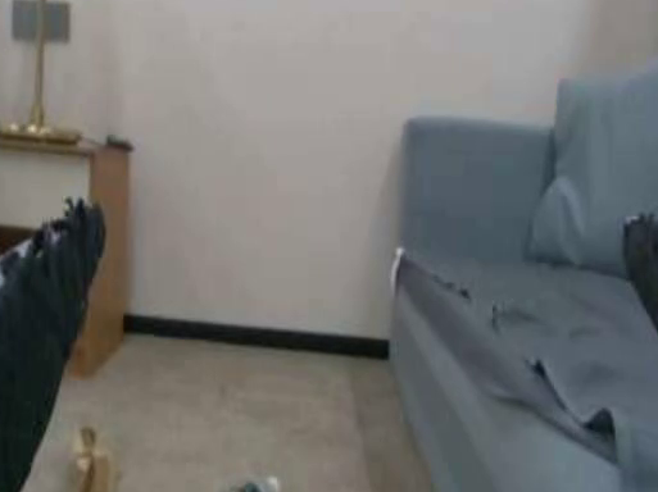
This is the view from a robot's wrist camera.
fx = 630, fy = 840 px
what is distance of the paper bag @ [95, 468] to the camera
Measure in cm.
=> About 104.2 centimetres from the camera.
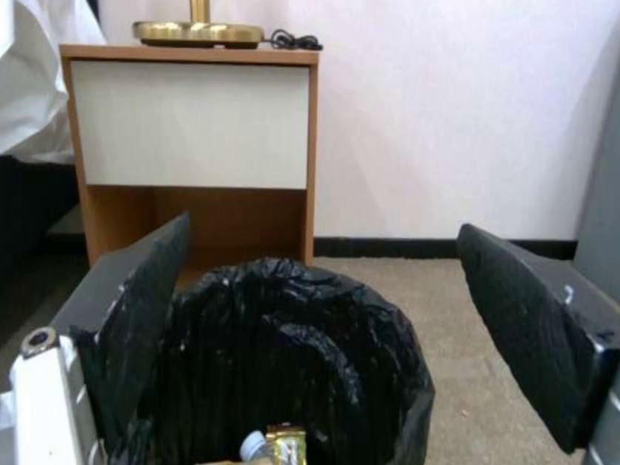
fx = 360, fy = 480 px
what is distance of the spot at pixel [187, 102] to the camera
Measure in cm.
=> About 55.1 centimetres from the camera.
